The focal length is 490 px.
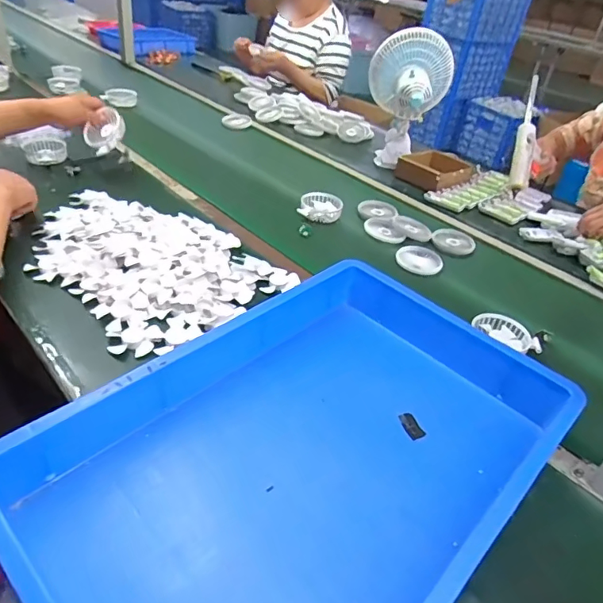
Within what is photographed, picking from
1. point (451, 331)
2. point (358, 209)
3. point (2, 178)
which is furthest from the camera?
point (358, 209)

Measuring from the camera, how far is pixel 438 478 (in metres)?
0.57

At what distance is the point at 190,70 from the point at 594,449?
1677 mm

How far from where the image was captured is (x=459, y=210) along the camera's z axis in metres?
1.10

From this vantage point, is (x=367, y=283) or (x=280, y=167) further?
(x=280, y=167)

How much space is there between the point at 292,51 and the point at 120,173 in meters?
0.98

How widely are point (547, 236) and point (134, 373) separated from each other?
87.7 cm

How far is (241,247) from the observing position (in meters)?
0.88

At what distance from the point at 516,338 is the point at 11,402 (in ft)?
2.62

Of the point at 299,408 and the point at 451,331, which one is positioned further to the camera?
the point at 451,331

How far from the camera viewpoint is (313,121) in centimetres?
140.3

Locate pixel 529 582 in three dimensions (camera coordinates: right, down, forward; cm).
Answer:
(23.3, 28.7, 50.2)

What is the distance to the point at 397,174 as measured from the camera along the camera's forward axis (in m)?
1.19

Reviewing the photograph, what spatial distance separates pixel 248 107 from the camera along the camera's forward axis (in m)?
1.45

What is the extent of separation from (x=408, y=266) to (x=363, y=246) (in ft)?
0.30

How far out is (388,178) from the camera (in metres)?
1.21

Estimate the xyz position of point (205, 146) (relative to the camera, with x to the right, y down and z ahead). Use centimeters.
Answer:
(-25.2, -40.8, 129.4)

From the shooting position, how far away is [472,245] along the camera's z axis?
99.1 centimetres

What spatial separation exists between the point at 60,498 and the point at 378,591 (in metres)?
0.32

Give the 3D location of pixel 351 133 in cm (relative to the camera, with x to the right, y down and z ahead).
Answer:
(14.2, -47.4, 138.8)

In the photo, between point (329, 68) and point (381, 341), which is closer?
point (381, 341)

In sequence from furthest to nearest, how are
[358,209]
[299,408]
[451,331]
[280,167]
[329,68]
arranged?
[329,68] → [280,167] → [358,209] → [451,331] → [299,408]

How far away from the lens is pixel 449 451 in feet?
1.94
